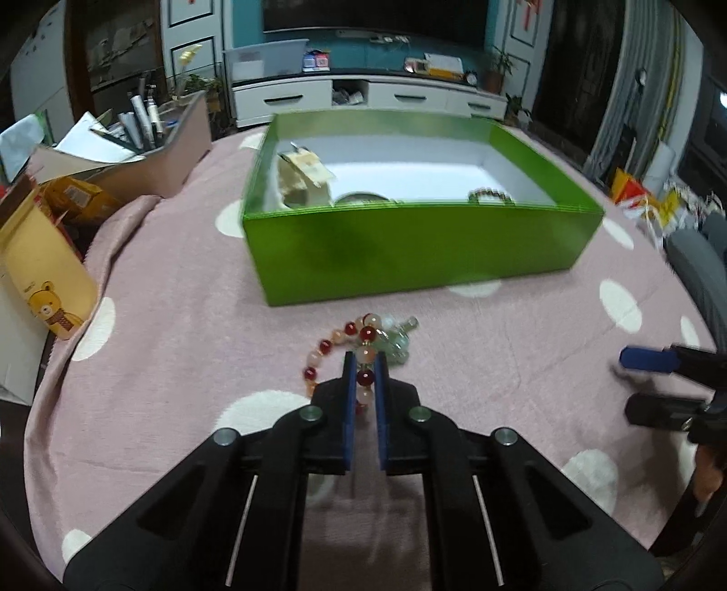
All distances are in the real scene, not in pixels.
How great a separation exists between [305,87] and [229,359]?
5.705 feet

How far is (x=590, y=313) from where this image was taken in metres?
0.188

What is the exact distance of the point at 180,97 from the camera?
0.256 metres

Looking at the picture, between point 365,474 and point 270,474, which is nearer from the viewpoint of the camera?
point 270,474

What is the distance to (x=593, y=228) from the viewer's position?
6.85 inches

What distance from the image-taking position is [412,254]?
0.163m

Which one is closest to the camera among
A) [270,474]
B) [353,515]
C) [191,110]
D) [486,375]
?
[270,474]

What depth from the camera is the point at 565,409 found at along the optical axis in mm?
135

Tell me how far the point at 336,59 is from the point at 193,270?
2.040 metres

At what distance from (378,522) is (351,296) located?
137 millimetres

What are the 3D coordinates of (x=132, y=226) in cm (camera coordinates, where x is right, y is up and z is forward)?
(-24.5, 6.6, 21.6)

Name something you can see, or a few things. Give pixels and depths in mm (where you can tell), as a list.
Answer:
- bangle [361,198]
- dark bead bracelet [491,196]
- green box [409,255]: 163 mm
- cream watch pillow [302,177]: 187 mm
- yellow bear carton [43,273]

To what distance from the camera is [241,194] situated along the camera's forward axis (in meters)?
0.268

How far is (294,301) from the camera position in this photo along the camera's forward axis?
17.7 centimetres

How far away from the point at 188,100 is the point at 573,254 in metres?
0.521

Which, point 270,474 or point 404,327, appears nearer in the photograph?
point 270,474

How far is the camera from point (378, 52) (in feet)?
4.860

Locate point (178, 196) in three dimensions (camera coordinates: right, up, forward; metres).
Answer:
(-0.220, 0.109, 0.268)
